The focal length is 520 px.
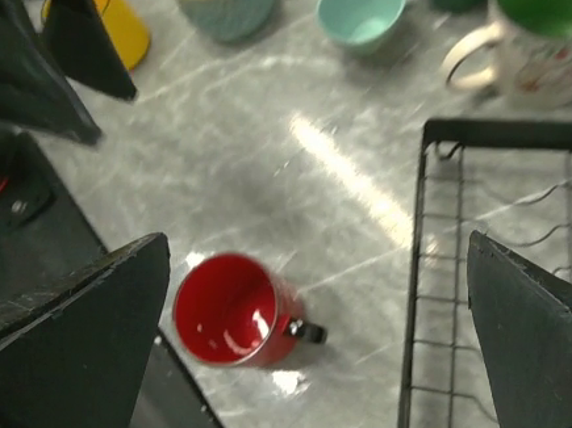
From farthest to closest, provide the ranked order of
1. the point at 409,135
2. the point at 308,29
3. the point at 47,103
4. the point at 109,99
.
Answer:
the point at 109,99, the point at 308,29, the point at 409,135, the point at 47,103

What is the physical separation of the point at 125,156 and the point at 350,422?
0.367m

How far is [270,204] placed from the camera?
1.699 ft

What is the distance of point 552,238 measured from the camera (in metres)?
0.416

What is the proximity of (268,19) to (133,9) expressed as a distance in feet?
0.626

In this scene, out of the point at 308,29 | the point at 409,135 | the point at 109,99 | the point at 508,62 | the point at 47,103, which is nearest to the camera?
the point at 47,103

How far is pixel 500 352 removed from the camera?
0.118 meters

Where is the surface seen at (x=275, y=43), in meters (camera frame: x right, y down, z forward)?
(-0.012, -0.193, 0.577)

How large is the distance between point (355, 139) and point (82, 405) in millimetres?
433

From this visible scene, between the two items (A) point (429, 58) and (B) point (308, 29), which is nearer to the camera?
(A) point (429, 58)

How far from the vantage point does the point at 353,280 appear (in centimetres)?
46.9

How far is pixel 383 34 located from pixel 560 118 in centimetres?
18.3

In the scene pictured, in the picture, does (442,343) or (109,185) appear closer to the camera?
(442,343)

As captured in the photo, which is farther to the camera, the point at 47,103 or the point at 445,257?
the point at 445,257

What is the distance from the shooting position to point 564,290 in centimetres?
9.7

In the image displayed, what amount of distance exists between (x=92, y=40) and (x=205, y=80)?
0.695 feet

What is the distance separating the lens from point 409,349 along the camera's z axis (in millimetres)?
378

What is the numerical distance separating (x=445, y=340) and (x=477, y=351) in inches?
1.08

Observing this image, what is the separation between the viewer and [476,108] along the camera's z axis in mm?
481

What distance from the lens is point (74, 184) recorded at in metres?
0.601

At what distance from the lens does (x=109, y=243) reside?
562 mm

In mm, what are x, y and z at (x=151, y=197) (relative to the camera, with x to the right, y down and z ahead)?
(-142, -18, 564)

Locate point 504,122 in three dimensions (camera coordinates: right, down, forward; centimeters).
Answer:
(17.5, -7.3, 39.7)
